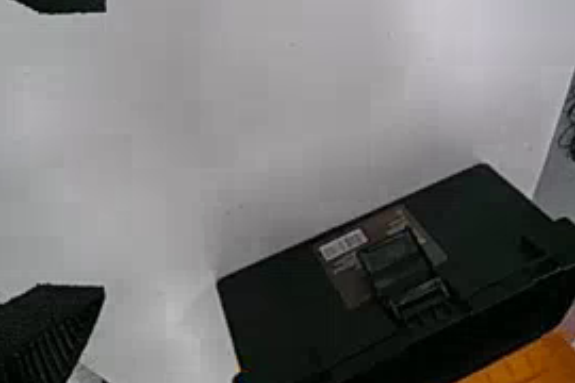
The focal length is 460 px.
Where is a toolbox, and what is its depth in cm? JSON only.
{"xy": [305, 315], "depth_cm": 42.2}
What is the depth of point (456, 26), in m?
0.380
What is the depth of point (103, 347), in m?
0.478
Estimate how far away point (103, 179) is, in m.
0.344
